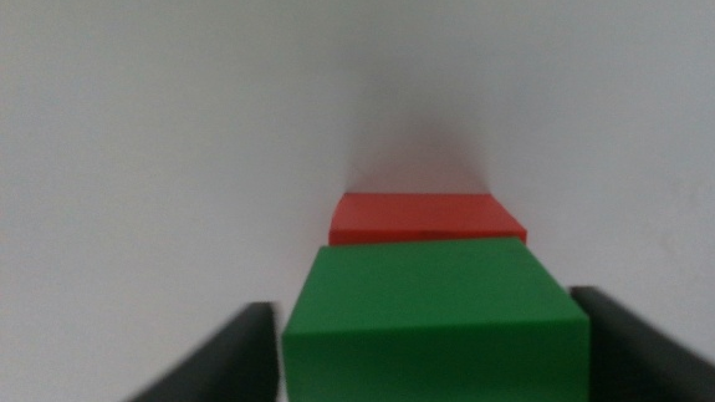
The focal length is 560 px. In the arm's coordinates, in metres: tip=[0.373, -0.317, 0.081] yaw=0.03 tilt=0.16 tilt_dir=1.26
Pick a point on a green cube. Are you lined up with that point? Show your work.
Green cube: at (434, 330)
Where the gripper would land: (416, 346)
Offset right in the image ≈ 0.001 m
Offset up in the image ≈ 0.013 m
Image right, in the arm's axes = (cos(yaw), sin(yaw)) = (cos(0.03), sin(0.03)) = (1.000, 0.030)
Image up, in the arm's axes = (-sin(yaw), cos(yaw)) = (-0.030, 1.000)
Move = offset right × image right + offset up × image up = 0.001 × (1.000, 0.030) + 0.013 × (-0.030, 1.000) = (0.001, 0.013) m
New position = tip + move = (0.373, -0.317) + (0.001, 0.013) = (0.374, -0.304) m
Length of the move = √(0.001² + 0.013²) = 0.013 m
Lined up (within 0.02 m)? 0.013 < 0.02, so yes
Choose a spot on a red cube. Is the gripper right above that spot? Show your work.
Red cube: at (427, 218)
Where the gripper would land: (416, 346)
Offset right in the image ≈ 0.007 m
Offset up in the image ≈ 0.017 m
Image right, in the arm's axes = (cos(yaw), sin(yaw)) = (cos(0.03), sin(0.03)) = (1.000, 0.030)
Image up, in the arm's axes = (-sin(yaw), cos(yaw)) = (-0.030, 1.000)
Move = offset right × image right + offset up × image up = 0.007 × (1.000, 0.030) + 0.017 × (-0.030, 1.000) = (0.006, 0.017) m
New position = tip + move = (0.373, -0.317) + (0.006, 0.017) = (0.379, -0.300) m
Length of the move = √(0.006² + 0.017²) = 0.018 m
Lined up (within 0.02 m)? 0.018 < 0.02, so yes
